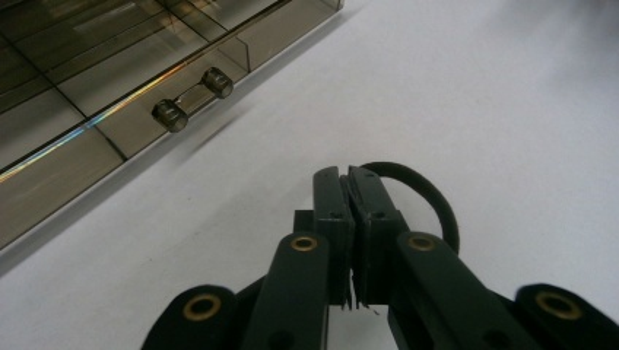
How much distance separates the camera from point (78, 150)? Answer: The depth of point (78, 150) is 0.110 metres.
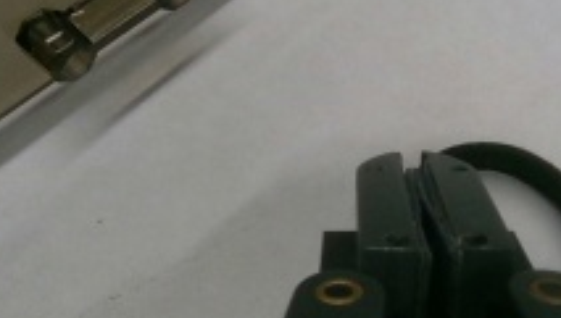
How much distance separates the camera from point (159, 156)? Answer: The depth of point (159, 156) is 0.125 metres.
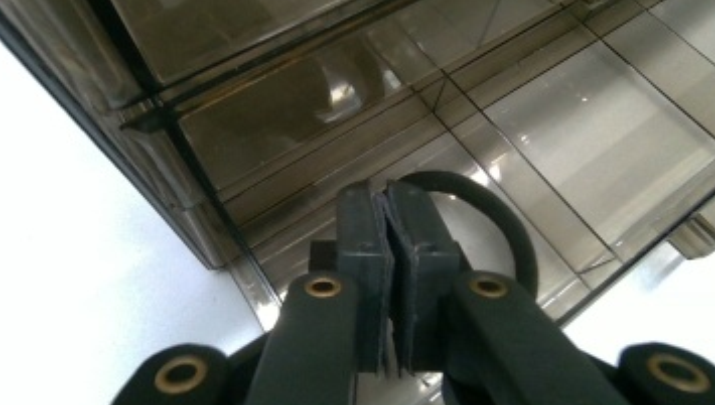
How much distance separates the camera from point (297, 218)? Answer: The depth of point (297, 218) is 0.125 metres.
